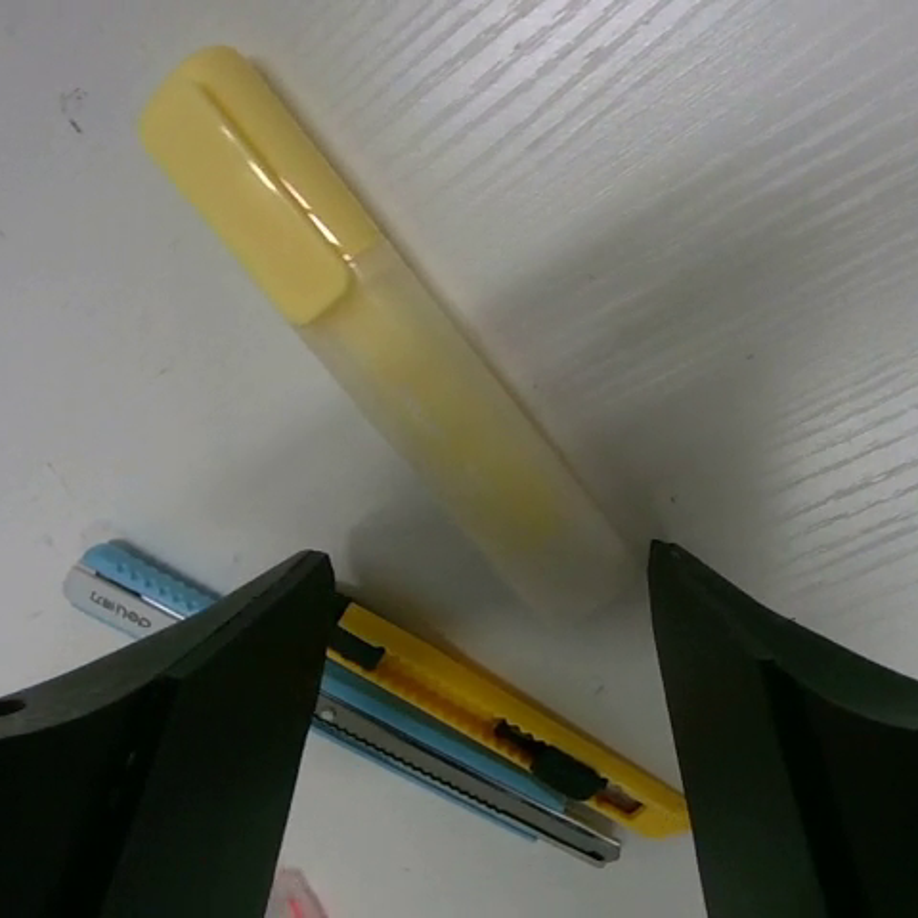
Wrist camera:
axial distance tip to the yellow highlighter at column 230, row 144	1.6 in
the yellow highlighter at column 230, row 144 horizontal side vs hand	Left
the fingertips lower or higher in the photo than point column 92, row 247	Lower
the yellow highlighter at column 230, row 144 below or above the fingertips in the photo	Above
